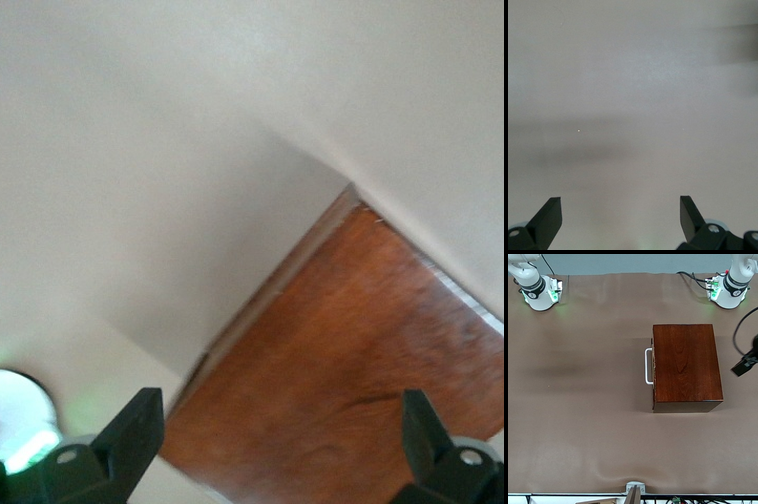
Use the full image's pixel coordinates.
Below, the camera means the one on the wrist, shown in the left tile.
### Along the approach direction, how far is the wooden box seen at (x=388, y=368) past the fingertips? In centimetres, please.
Roughly 22 centimetres.

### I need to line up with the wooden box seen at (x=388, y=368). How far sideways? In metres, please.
0.09 metres right.

